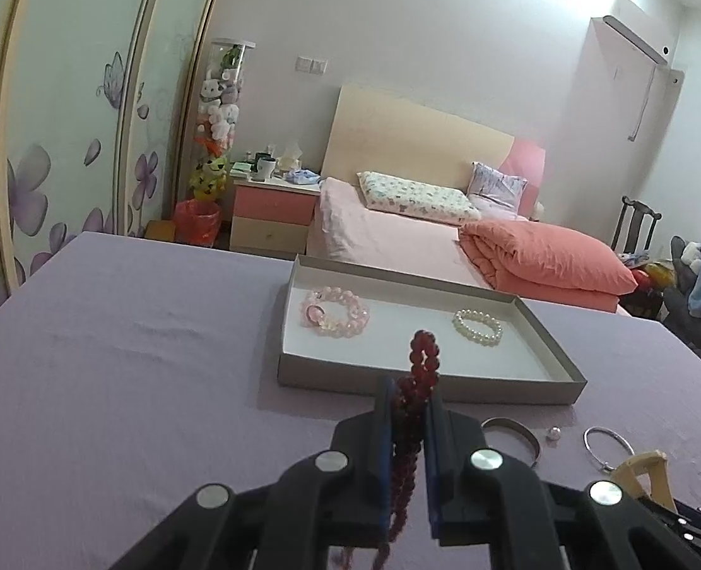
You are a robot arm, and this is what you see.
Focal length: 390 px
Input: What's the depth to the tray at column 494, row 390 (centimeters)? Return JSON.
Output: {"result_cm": 35}
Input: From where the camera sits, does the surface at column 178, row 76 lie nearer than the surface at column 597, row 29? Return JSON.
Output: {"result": true}
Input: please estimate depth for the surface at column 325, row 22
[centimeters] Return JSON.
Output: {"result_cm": 191}
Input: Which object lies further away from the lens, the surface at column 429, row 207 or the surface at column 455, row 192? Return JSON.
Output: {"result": "surface at column 455, row 192"}
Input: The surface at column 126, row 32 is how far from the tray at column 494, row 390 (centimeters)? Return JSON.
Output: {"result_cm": 154}
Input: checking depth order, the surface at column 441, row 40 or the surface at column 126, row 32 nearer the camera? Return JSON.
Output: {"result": "surface at column 126, row 32"}
